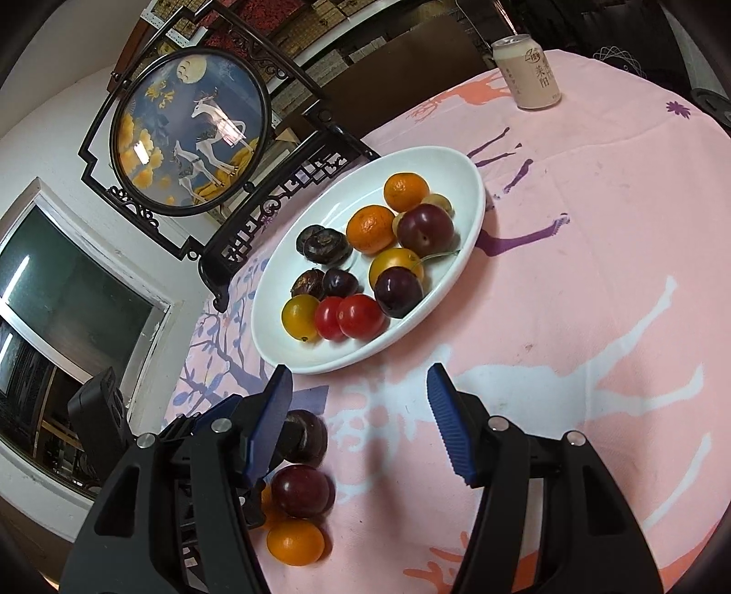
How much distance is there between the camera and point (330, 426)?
0.19m

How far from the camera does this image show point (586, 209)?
137 millimetres

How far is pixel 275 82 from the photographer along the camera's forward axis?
894 mm

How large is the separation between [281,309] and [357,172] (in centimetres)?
18.7

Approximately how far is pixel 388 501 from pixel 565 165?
269 mm

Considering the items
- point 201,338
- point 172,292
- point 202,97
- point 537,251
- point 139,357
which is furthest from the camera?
point 172,292

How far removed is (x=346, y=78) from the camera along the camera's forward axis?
0.84 metres

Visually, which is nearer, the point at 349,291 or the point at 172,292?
the point at 349,291

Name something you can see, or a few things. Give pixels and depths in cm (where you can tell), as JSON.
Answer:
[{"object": "water chestnut", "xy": [306, 433]}, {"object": "plum", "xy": [301, 491], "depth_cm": 13.5}, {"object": "white oval plate", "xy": [292, 352], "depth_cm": 23.3}, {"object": "orange", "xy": [294, 541]}, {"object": "round deer painting", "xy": [192, 133], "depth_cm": 34.2}, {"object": "pink drink can", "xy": [530, 73]}]

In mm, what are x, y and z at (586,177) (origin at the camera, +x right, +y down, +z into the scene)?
(167, -91, 145)

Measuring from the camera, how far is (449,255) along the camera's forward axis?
0.623ft

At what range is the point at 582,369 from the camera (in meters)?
0.10

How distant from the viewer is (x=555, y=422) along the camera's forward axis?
0.327 feet

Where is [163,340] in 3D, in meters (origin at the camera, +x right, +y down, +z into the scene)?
(-0.947, 0.200, 1.090)

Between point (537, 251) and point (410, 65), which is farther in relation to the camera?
point (410, 65)

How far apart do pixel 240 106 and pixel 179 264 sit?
1.16 m

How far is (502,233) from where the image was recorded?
17.8 cm

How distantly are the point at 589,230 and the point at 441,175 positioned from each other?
5.69 inches
